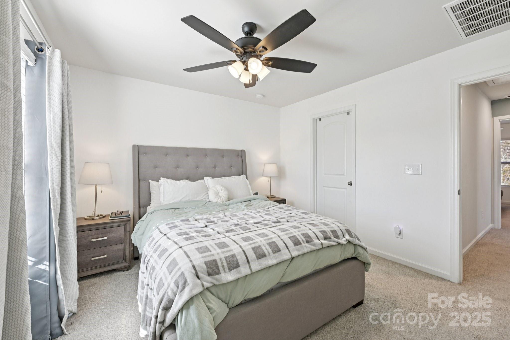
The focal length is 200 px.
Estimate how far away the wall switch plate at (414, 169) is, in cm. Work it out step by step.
Edge pixels: (404, 169), (421, 169)
Actual span ≈ 20.4 cm
Span in pixels = 421 − 404 = 17 px
Distance = focal length × actual span / span in pixels = 200 × 20.4 / 17 = 240.0 cm
